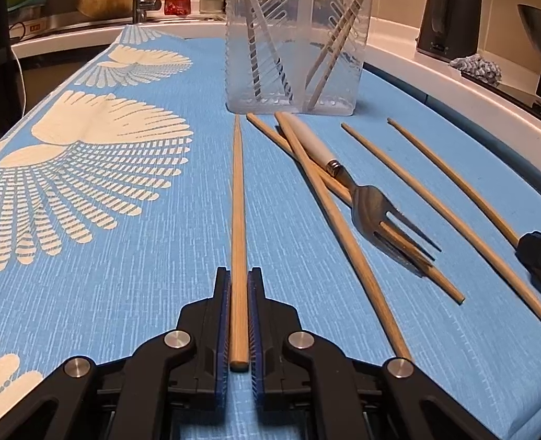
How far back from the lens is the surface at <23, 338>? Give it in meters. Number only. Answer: 0.095
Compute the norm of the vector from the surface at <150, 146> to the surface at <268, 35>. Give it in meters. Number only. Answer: 0.153
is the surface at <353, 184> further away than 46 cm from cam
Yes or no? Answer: No.
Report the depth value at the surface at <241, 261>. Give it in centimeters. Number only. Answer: 14.4
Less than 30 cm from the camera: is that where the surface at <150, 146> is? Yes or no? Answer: Yes.
